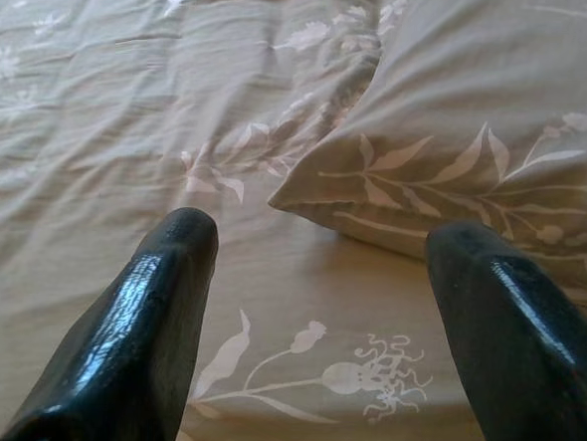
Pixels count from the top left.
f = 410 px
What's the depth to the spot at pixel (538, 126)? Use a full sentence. From where the picture was taken, the spot at pixel (538, 126) is about 26.4 cm away.
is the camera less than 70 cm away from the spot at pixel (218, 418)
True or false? true
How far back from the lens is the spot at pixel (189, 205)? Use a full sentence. The spot at pixel (189, 205) sits 38.8 cm from the camera.
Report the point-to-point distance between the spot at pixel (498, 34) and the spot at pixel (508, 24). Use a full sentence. The distance separating the spot at pixel (498, 34) and the spot at pixel (508, 24) is roughly 1.7 cm.
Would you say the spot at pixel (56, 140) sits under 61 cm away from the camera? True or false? true
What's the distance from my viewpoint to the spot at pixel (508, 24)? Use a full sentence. The range from the camera to the spot at pixel (508, 24) is 32.4 cm.
